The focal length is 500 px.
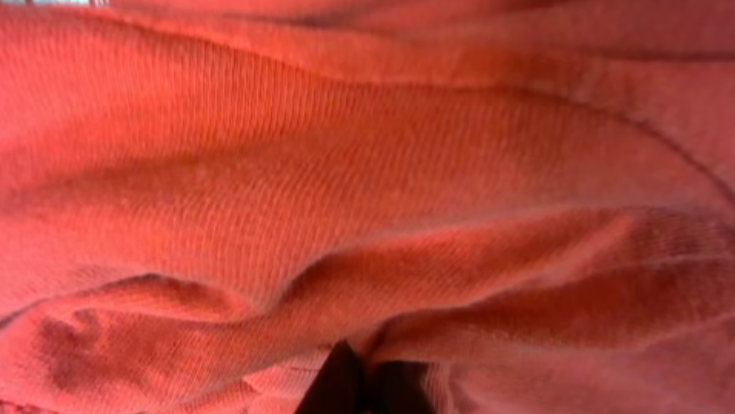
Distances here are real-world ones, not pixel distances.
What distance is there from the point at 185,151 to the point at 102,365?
46 millimetres

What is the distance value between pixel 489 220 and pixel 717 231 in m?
0.045

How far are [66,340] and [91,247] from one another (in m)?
0.027

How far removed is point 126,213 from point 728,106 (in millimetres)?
103

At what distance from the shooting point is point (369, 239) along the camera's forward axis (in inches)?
3.35

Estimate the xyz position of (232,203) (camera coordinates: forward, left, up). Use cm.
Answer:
(8.0, 2.1, 0.1)

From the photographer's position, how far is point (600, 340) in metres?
0.096

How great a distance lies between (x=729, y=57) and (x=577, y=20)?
0.096ft

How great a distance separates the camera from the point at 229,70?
0.082 m

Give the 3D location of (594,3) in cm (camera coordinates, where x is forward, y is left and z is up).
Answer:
(8.3, -3.9, 3.5)

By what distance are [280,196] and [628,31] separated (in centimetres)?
6.5

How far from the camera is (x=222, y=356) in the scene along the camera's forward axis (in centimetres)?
9.4

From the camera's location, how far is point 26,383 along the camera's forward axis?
0.311ft

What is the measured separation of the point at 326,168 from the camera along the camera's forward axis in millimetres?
81

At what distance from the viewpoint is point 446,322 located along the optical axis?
9.8 cm

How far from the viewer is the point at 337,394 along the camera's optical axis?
7.2 cm

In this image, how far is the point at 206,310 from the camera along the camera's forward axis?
9.0 centimetres

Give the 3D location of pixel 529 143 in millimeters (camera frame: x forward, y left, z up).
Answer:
(82, -27, 10)
